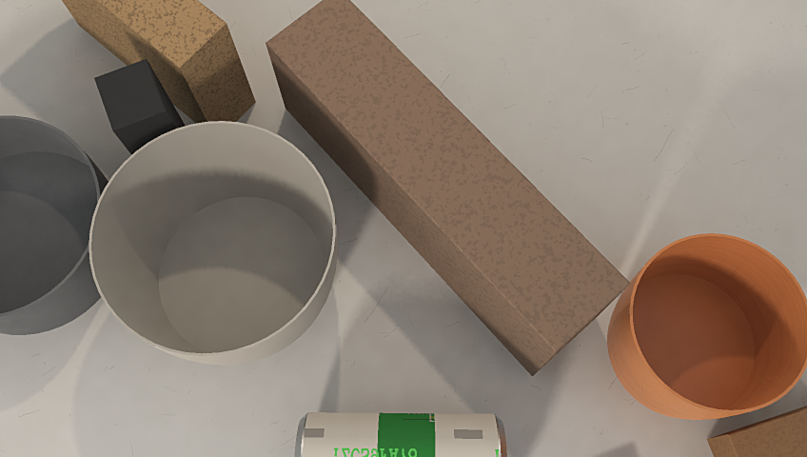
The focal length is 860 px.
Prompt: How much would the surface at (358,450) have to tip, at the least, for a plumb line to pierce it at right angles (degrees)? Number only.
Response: 15

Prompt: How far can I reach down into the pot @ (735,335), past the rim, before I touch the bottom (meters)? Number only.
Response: 0.074

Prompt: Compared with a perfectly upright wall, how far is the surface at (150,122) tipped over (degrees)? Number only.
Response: 1

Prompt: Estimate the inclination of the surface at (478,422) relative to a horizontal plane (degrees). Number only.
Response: 54

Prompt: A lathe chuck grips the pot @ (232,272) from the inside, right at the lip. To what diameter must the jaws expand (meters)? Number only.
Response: 0.140

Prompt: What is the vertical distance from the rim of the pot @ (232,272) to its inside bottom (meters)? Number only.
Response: 0.094

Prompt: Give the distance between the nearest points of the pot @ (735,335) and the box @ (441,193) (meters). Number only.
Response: 0.005

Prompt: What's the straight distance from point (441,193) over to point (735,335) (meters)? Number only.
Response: 0.227

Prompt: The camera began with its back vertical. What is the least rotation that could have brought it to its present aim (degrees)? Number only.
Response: 72

